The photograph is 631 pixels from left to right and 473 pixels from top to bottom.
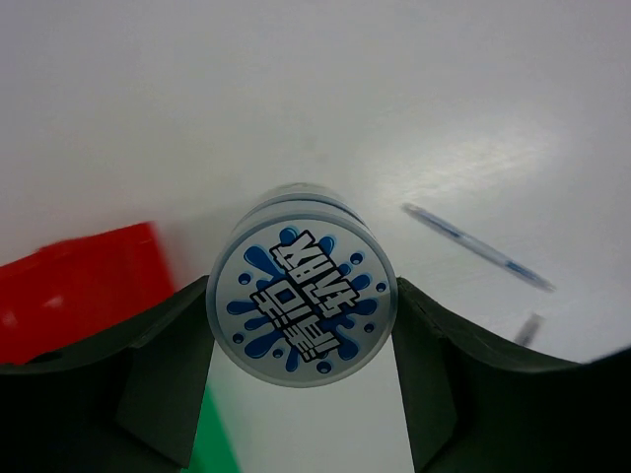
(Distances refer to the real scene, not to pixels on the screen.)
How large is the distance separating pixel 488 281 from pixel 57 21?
43.4 centimetres

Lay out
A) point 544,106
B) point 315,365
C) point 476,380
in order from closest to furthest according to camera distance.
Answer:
1. point 476,380
2. point 315,365
3. point 544,106

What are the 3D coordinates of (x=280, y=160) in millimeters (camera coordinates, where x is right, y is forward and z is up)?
(-33, 335, 66)

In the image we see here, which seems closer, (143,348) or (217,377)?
(143,348)

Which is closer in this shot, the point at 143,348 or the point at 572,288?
the point at 143,348

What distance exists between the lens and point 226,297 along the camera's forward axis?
12.4 cm

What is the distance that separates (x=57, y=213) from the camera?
13.40 inches

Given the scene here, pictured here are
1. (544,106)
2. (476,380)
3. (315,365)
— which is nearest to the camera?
(476,380)

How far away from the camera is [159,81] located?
32.8cm

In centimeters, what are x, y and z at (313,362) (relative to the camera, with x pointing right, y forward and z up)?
(-0.2, 13.2, -4.3)

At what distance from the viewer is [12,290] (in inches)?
13.10

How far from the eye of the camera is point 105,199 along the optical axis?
0.339 metres

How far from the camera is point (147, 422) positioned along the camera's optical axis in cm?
8.6

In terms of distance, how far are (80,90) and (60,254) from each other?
0.154 m

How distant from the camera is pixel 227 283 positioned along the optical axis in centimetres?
12.3

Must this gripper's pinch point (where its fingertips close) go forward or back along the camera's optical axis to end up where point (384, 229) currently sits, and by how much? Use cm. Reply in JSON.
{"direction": "forward", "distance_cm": 19.1}

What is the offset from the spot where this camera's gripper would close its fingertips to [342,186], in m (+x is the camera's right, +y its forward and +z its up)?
(0.027, 0.187, 0.062)

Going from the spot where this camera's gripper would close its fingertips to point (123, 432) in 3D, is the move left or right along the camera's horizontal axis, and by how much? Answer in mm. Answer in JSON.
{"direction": "left", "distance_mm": 32}

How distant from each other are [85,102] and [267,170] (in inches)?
6.60

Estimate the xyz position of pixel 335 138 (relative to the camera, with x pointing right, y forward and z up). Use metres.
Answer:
(0.014, 0.332, 0.085)

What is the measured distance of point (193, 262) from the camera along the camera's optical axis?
34.4 centimetres

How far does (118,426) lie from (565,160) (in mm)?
378

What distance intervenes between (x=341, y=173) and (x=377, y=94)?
0.074 m

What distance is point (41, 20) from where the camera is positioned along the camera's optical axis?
0.323 metres

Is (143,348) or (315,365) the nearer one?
(143,348)

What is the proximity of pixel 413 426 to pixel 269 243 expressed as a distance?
6.8 centimetres

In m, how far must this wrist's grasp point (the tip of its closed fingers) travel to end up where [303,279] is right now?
0.025
